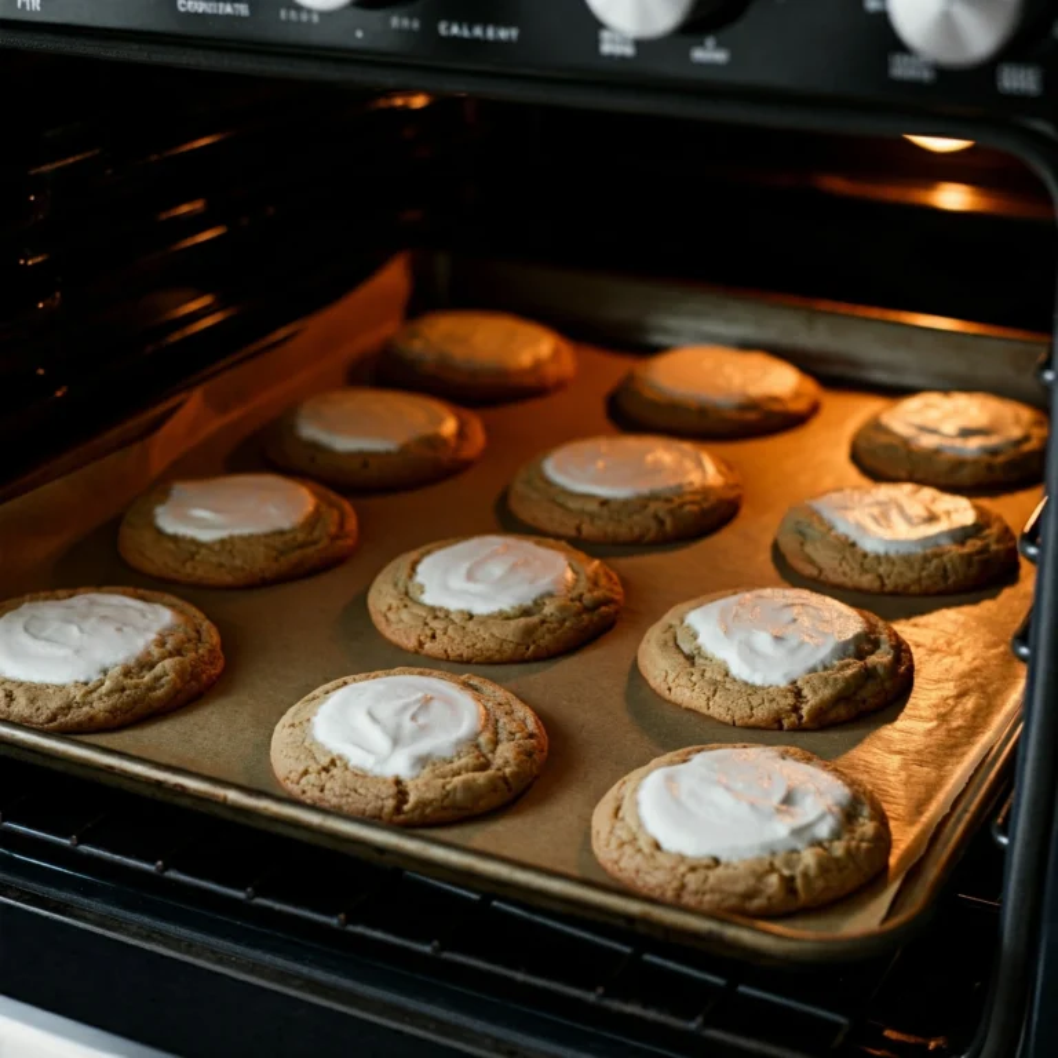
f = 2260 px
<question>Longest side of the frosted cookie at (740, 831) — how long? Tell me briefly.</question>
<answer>Measured along its longest side, the frosted cookie at (740, 831) is about 8.9 centimeters.</answer>
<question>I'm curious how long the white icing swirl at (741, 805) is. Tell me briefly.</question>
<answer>A ruler laid along the white icing swirl at (741, 805) would read about 6.5 centimeters.</answer>
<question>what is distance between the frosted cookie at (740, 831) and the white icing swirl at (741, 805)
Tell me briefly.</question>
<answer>From the frosted cookie at (740, 831) to the white icing swirl at (741, 805) it is 1.2 centimeters.</answer>
